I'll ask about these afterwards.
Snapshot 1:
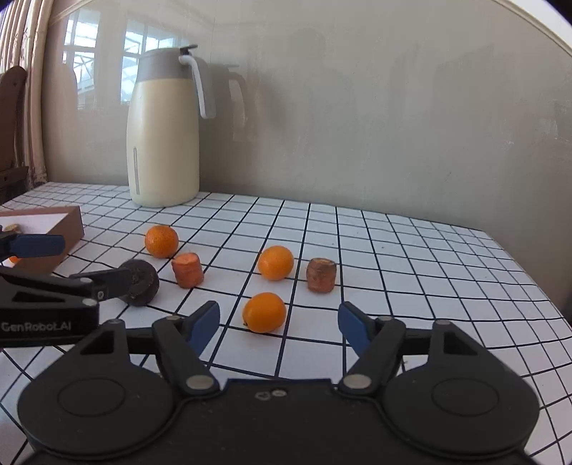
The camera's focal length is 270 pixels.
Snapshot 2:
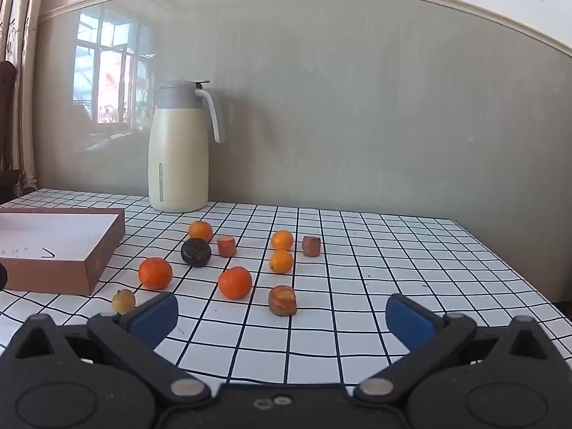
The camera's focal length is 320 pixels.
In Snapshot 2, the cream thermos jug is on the left.
